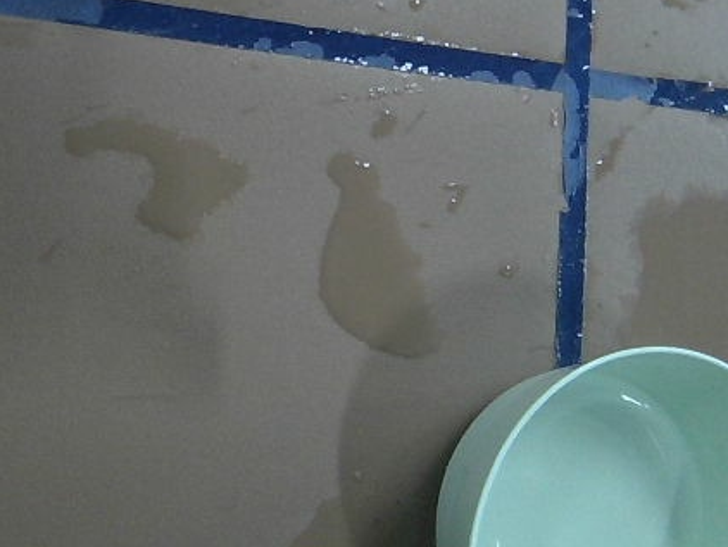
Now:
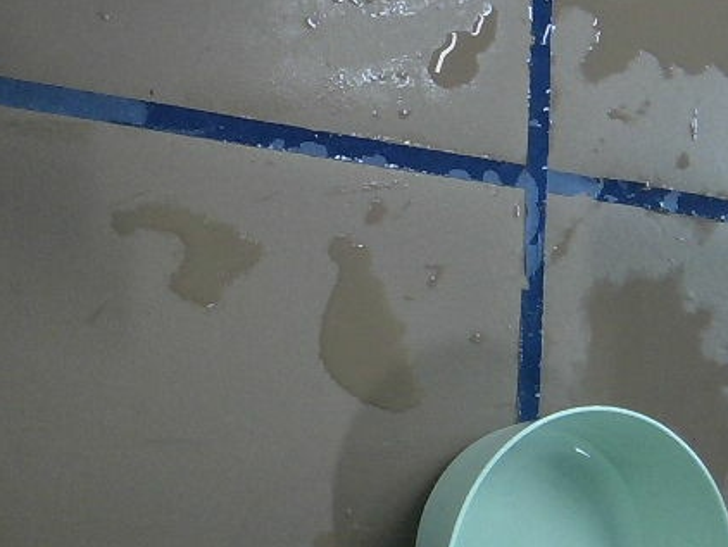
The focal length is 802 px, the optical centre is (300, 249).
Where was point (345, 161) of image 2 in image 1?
[346, 63]
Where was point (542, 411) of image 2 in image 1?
[586, 354]
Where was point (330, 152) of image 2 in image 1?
[327, 53]
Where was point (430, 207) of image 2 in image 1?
[449, 117]
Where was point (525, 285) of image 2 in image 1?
[564, 207]
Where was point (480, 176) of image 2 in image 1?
[509, 78]
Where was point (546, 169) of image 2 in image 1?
[587, 69]
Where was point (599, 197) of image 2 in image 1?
[652, 101]
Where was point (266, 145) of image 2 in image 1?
[249, 46]
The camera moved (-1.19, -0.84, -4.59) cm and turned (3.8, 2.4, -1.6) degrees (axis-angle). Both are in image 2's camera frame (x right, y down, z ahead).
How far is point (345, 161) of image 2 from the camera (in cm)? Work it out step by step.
Match in image 1: (346, 63)
Lens distortion: small
With the camera's turn undone = (346, 63) rotated by (-3.8, -2.4, 1.6) degrees = (316, 119)
Shift in y = 119 - 161 = -42 px
Pixels from centre = 119 - 249 = -130 px
Depth = (focal length * move down - pixels from centre * move ahead) / shift = (802 * (-0.84) - (-130) * (-4.59)) / (-42) = (-673.68 - 596.7) / (-42) = -1270.38 / (-42) = 30.2 cm
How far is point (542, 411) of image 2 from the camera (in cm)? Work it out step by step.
Match in image 1: (586, 354)
Lens distortion: small
With the camera's turn undone = (586, 354) rotated by (-3.8, -2.4, 1.6) degrees = (548, 414)
Shift in x = 548 - 542 = 6 px, too small to triangulate
Depth by eye ~ 32.1 cm
